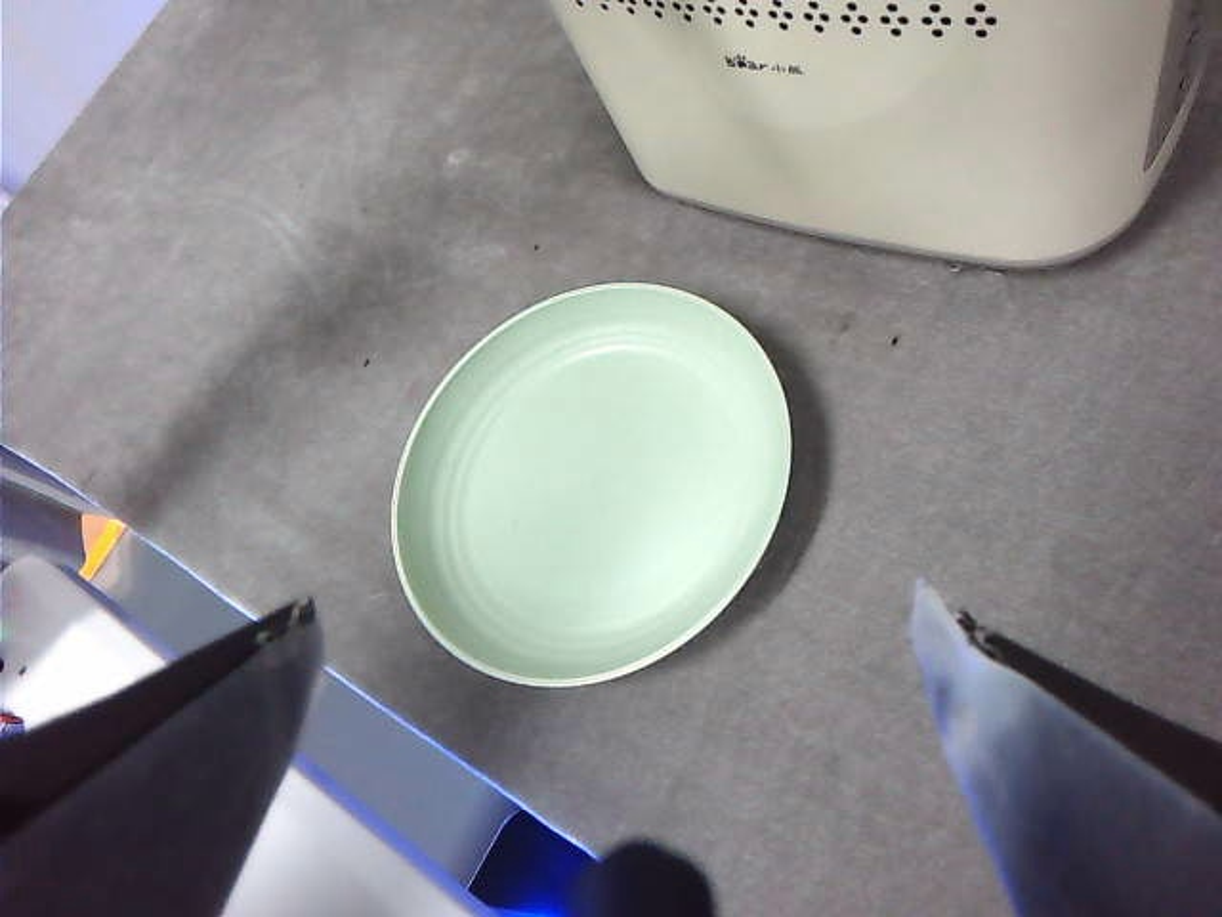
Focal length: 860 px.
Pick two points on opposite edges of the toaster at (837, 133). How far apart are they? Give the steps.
True size ≈ 23.6 cm
Edges: (621, 133), (1179, 133)
Size in pixels = 1179 - 621 = 558 px
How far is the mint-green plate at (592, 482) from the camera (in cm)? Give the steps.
True size ≈ 19.6 cm
Edges: (437, 638), (745, 330)
Size in pixels = sqrt((745 - 437)^2 + (638 - 330)^2) = 436 px
Distance from the camera = focal length * true size / size in pixels = 860 * 19.6 / 436 = 38.7 cm
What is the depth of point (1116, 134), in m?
0.301
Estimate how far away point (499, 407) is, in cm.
44.0
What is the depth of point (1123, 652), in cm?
30.9
